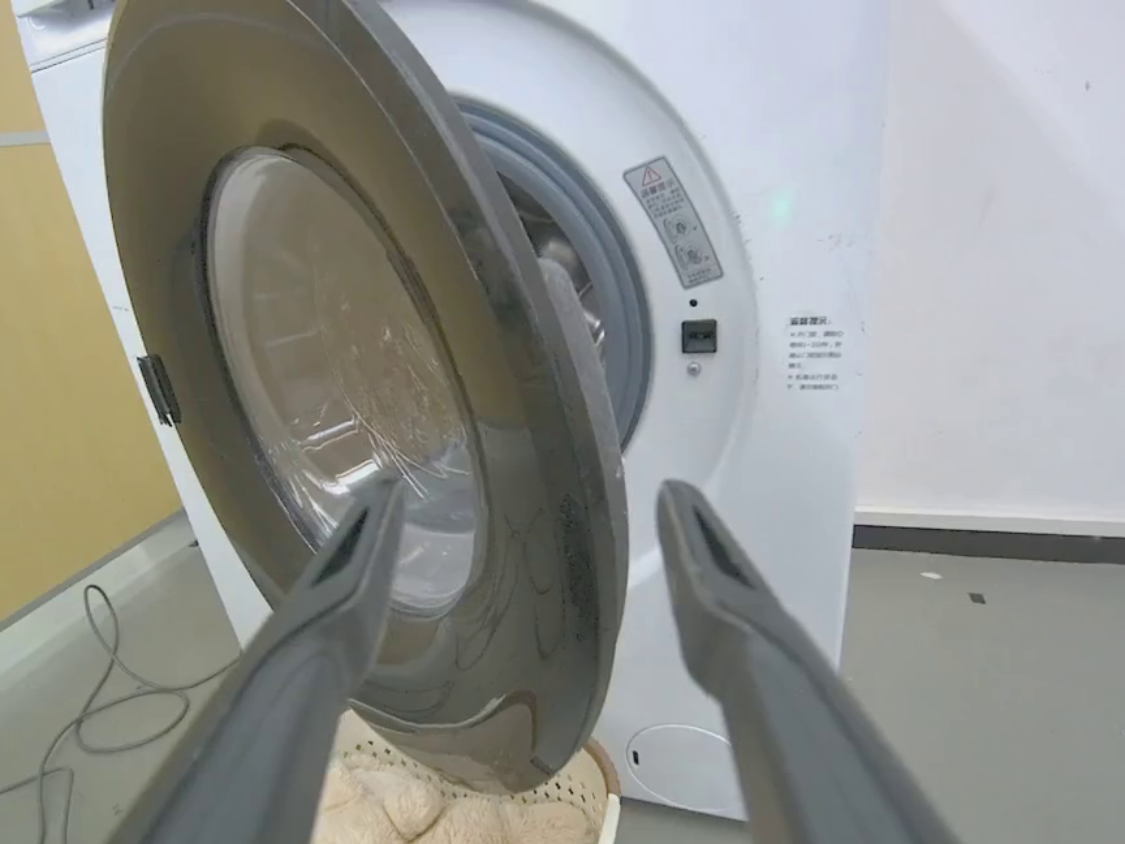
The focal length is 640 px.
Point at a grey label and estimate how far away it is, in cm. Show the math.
Position in the image: (651, 177)
Opposite edges: (644, 164), (708, 282)
Size in pixels = sqrt((708 - 644)^2 + (282 - 164)^2) = 134 px
Real size ≈ 8.3 cm
Depth = focal length * real size / size in pixels = 640 * 8.3 / 134 = 39.6 cm
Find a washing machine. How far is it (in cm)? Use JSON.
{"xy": [477, 225], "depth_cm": 19.4}
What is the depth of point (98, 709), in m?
0.906
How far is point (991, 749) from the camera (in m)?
0.652
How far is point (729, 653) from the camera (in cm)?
8.1
